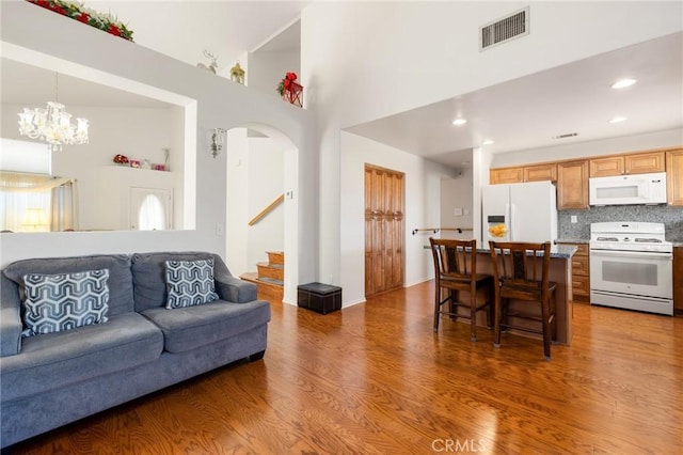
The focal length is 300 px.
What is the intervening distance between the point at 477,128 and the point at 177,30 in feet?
17.1

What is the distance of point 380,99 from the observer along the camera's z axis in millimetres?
3836

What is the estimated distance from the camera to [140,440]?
164 centimetres

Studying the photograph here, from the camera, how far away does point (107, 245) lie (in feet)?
8.38

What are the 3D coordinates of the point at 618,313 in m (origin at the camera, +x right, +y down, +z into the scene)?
(3.59, 1.11, 3.90)

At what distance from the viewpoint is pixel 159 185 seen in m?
6.64

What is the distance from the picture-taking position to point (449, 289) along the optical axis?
11.8 feet

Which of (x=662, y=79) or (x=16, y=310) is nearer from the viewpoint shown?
(x=16, y=310)

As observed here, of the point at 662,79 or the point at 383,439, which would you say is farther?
the point at 662,79

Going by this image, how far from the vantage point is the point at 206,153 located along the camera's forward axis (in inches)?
125

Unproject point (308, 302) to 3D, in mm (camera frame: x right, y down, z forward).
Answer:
(-441, 1020, 4082)

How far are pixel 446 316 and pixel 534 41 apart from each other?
2989mm

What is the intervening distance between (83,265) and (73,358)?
0.88 m

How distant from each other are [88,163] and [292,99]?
4468mm

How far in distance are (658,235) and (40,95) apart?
944 centimetres

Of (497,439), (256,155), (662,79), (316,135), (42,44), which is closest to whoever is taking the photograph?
(497,439)

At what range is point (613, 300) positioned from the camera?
4105 millimetres

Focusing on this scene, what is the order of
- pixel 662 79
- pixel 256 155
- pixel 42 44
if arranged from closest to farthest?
pixel 42 44 < pixel 662 79 < pixel 256 155

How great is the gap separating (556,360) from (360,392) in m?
1.78

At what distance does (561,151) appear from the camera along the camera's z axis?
495 cm

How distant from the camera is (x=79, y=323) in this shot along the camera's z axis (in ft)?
6.59

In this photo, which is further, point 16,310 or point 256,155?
point 256,155

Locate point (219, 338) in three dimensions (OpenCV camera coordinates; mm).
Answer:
(-912, 825, 2248)
